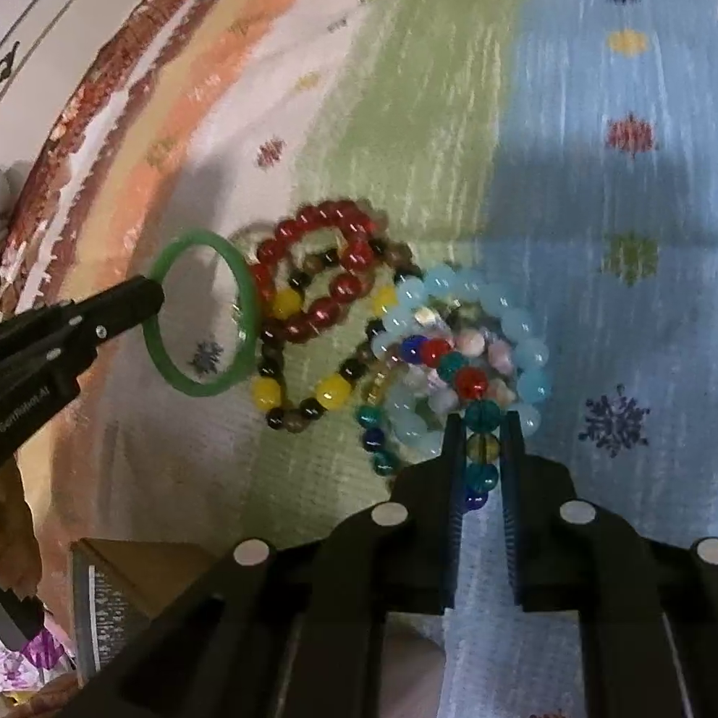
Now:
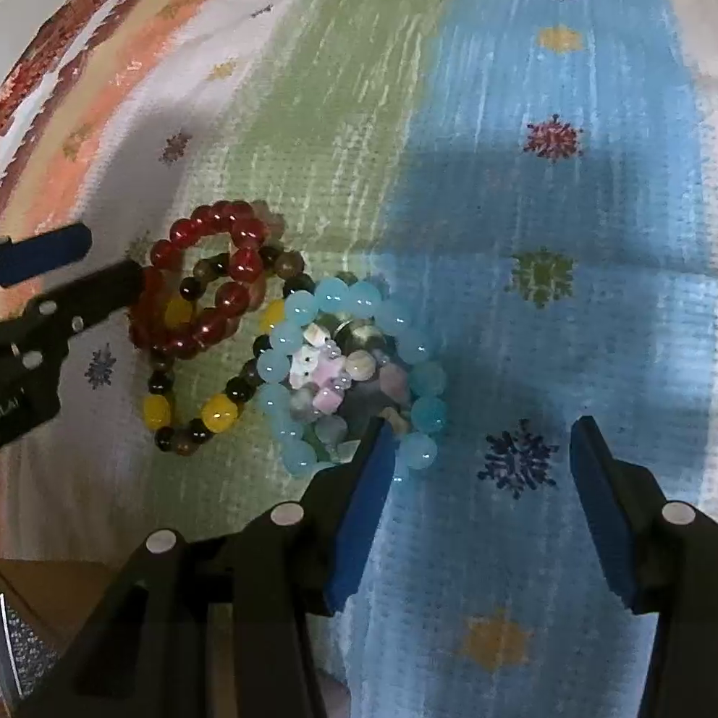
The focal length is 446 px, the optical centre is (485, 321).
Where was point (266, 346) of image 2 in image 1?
[380, 328]
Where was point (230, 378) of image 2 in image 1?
[343, 360]
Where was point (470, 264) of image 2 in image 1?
[565, 249]
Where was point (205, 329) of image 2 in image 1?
[320, 315]
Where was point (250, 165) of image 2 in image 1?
[350, 167]
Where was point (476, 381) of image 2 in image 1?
[576, 353]
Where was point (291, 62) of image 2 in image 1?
[376, 72]
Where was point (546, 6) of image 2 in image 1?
[610, 10]
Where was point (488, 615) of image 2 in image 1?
hidden
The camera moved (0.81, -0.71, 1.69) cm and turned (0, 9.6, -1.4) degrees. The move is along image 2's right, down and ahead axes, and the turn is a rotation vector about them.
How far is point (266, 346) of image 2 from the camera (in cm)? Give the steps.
Match in image 1: (380, 328)
Lens distortion: too large to triangulate
Depth by eye ≈ 14.2 cm
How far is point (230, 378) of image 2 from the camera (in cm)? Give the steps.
Match in image 1: (343, 360)
Lens distortion: too large to triangulate
Depth by eye ≈ 14.4 cm
